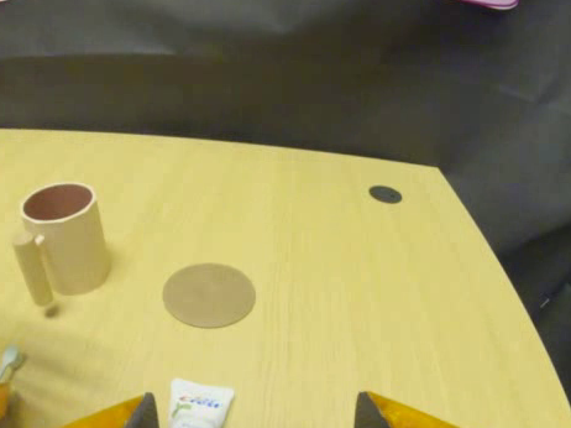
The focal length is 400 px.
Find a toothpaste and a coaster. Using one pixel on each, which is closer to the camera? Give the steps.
Toothpaste: at (198, 402), depth ≈ 25.9 cm
Coaster: at (209, 295), depth ≈ 36.9 cm
Depths: 25.9 < 36.9
Closer: toothpaste
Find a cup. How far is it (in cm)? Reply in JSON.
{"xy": [61, 248], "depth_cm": 30.9}
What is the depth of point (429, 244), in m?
0.485
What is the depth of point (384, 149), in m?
0.699
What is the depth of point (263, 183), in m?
0.579
